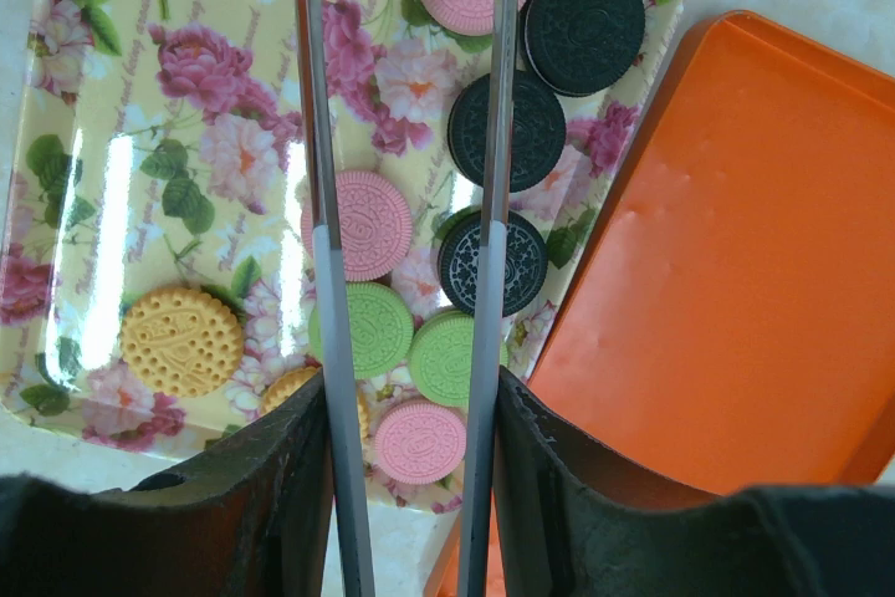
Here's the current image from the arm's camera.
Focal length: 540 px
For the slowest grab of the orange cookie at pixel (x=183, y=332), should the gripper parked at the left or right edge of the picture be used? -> Right.
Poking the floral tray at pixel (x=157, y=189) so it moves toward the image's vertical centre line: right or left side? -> Left.
